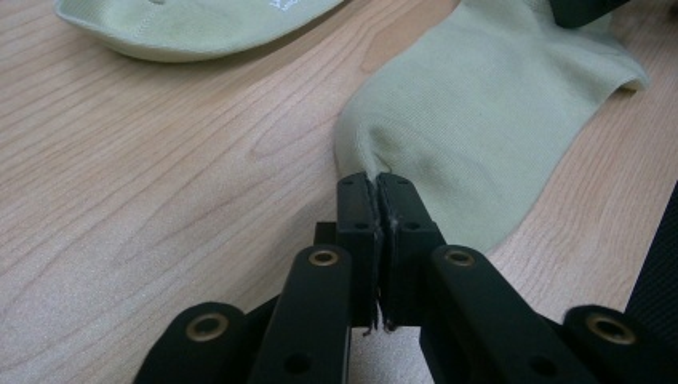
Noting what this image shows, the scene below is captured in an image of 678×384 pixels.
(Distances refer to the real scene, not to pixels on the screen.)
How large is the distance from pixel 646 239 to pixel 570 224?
3.1cm

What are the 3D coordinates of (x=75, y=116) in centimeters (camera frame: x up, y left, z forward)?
(2.5, 8.6, 11.2)

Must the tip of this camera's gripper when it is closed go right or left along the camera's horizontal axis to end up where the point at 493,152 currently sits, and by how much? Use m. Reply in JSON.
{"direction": "right", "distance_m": 0.049}

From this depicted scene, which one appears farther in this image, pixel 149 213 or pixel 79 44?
pixel 79 44

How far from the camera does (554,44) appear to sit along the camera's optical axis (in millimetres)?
161

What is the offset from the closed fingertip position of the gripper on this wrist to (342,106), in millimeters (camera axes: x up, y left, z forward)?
(40, 8, 18)

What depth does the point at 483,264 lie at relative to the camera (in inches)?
2.64

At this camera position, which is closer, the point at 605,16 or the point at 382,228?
the point at 382,228

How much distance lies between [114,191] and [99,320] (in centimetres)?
3.7

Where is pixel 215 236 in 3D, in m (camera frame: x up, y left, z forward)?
(-0.013, 0.037, 0.103)

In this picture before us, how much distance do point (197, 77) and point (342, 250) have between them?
0.093m

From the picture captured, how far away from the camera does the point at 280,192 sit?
0.368ft

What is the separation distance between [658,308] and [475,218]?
66mm

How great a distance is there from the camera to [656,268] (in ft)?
0.407

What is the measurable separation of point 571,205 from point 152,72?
162 millimetres

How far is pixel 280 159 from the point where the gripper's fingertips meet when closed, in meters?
0.035

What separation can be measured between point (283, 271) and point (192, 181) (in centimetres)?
4.1

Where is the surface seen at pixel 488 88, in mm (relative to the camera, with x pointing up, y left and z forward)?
(44, -63, 146)

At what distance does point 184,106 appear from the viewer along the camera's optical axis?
120mm

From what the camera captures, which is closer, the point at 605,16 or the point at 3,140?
the point at 3,140

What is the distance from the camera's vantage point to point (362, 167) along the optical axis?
0.102 meters

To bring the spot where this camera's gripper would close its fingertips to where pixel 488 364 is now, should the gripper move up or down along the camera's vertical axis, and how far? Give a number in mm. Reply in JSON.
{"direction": "down", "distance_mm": 17}

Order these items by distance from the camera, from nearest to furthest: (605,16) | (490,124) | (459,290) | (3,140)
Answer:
(459,290) < (3,140) < (490,124) < (605,16)

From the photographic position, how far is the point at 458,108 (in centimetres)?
13.8

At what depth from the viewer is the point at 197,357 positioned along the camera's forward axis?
0.051 metres

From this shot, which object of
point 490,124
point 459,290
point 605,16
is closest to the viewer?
point 459,290

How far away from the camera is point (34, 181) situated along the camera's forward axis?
101mm
